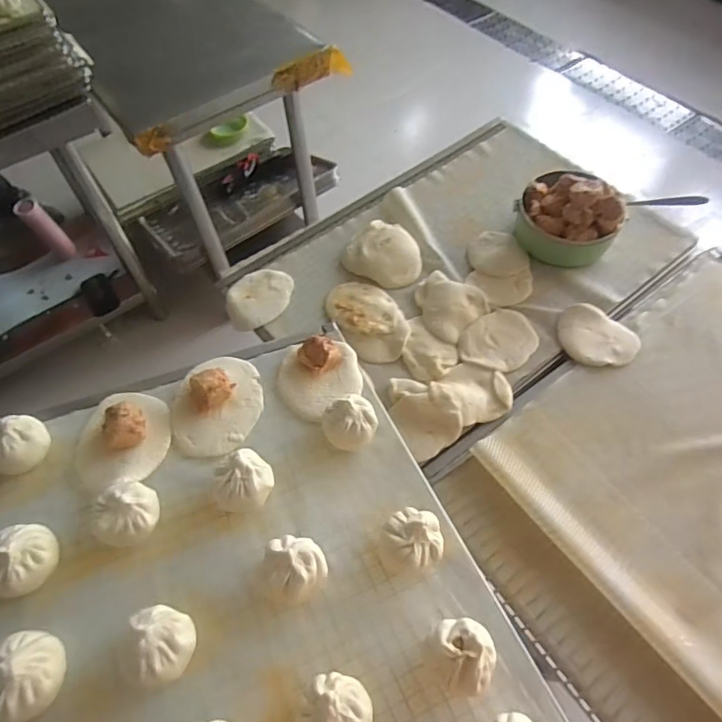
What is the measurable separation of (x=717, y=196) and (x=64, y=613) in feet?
8.228

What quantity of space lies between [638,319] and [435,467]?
35.6 cm

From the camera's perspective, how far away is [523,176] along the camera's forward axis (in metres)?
0.871

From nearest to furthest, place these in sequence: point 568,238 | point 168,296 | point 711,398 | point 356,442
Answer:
point 356,442
point 711,398
point 568,238
point 168,296

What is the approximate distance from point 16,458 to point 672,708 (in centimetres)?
63.3

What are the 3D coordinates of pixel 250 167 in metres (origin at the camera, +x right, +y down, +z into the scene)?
(-0.365, -0.640, 1.760)

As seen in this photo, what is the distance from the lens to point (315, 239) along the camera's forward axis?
2.683ft

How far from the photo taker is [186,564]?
0.461 meters

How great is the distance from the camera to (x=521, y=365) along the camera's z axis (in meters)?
0.682

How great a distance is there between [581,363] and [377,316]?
27.0 centimetres

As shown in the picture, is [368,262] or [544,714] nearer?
[544,714]

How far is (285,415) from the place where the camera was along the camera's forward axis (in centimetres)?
55.0

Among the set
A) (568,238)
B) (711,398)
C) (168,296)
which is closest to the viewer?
(711,398)

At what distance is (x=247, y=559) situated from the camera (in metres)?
0.460

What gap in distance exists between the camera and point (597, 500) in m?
0.587

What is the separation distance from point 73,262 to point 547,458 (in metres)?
1.633

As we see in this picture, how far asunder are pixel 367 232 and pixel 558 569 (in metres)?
0.513

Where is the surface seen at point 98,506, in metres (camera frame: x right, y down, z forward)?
(-0.222, 0.123, 0.451)

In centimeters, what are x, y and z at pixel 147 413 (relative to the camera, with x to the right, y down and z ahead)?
(-21.1, 5.1, 52.5)

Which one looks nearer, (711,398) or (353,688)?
(353,688)

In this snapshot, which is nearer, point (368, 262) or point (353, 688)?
point (353, 688)

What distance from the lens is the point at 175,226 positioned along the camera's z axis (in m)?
1.843

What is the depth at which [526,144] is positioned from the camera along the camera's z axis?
897 millimetres
